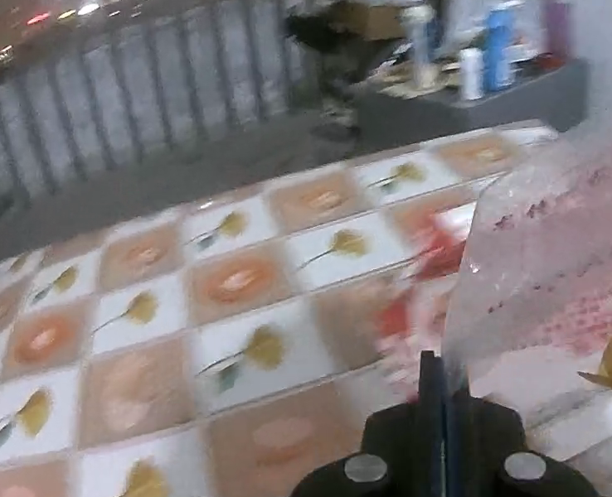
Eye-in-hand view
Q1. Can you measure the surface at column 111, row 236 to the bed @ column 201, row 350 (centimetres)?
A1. 26.7

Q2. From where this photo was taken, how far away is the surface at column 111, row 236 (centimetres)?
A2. 58.7

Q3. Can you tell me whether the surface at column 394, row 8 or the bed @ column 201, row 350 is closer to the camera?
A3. bed @ column 201, row 350

